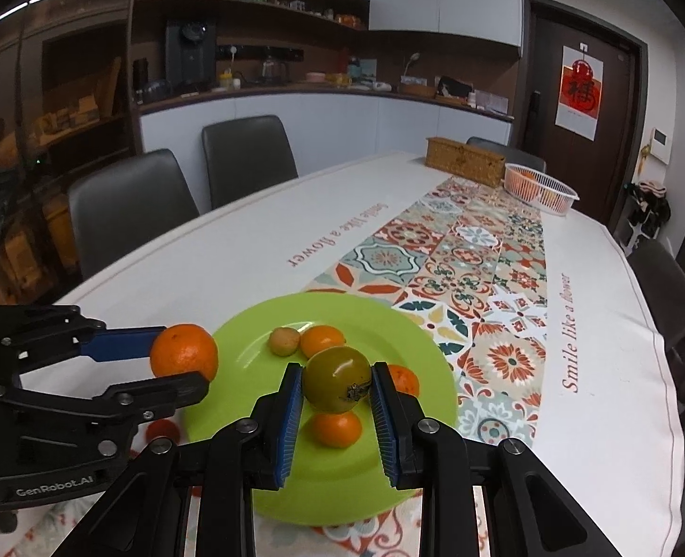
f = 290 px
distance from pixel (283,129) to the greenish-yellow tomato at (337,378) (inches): 47
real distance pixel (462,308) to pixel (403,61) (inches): 85
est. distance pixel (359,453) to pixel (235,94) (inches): 46
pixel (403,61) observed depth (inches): 66
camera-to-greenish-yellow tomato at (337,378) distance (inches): 4
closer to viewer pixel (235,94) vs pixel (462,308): pixel (462,308)
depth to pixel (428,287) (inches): 14
